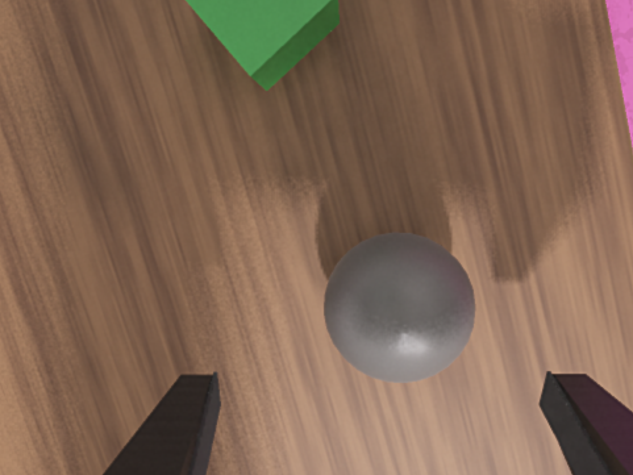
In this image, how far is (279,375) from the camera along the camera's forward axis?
0.17 meters

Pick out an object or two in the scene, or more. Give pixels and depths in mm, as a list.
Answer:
- ball [399,307]: 126 mm
- cube [262,4]: 129 mm

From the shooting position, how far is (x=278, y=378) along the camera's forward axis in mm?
171

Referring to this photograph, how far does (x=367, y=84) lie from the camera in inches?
6.20

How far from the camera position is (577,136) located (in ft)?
0.51

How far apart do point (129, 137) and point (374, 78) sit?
7.4cm

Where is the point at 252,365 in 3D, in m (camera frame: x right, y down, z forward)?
(-0.021, 0.041, 0.171)

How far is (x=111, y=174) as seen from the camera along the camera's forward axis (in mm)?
165

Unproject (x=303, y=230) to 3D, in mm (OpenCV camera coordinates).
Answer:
(-4, -2, 164)

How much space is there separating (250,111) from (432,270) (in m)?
0.07

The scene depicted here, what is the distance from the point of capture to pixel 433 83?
15.6 centimetres

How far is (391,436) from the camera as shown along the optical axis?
0.563 feet

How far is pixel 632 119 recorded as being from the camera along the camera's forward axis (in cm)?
15.6

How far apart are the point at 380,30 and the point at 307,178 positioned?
46 millimetres

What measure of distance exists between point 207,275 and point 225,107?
51 millimetres
